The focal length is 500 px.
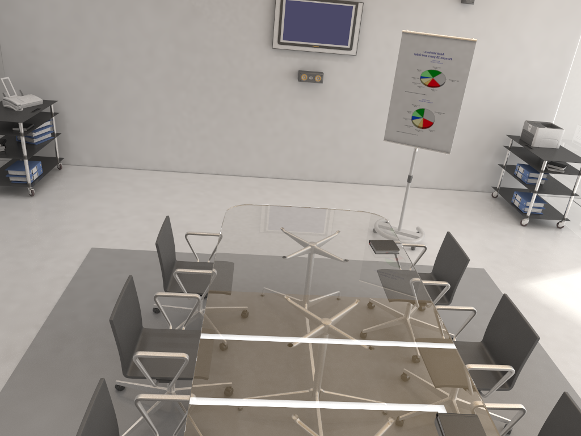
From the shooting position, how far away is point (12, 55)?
19.4ft

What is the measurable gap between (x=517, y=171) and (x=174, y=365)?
5.07 m

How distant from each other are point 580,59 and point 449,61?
2601mm

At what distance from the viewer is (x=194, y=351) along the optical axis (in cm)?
293

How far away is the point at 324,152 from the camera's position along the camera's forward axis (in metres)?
6.61

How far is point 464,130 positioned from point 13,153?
541 cm

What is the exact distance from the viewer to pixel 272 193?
20.6ft

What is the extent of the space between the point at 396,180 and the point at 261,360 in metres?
4.78

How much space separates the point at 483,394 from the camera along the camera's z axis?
9.33 feet

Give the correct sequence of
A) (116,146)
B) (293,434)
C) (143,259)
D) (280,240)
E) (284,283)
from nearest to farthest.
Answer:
1. (293,434)
2. (284,283)
3. (280,240)
4. (143,259)
5. (116,146)

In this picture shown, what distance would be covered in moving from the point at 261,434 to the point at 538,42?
5.94 metres

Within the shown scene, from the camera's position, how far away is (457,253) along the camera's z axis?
3621 mm

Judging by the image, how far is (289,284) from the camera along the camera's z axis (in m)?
3.13

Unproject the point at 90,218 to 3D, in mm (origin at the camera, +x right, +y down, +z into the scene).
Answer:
(-2082, 3, 5238)

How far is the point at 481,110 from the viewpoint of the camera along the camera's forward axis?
6462 millimetres

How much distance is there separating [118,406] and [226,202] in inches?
124

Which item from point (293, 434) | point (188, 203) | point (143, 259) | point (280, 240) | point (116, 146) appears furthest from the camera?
point (116, 146)

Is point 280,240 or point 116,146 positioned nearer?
point 280,240

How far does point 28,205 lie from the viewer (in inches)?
212

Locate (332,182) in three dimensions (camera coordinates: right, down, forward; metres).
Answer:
(0.56, -0.48, 6.78)

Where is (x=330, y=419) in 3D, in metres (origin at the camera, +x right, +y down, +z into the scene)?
(0.17, 0.88, 2.19)

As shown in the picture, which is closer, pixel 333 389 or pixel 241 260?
pixel 333 389
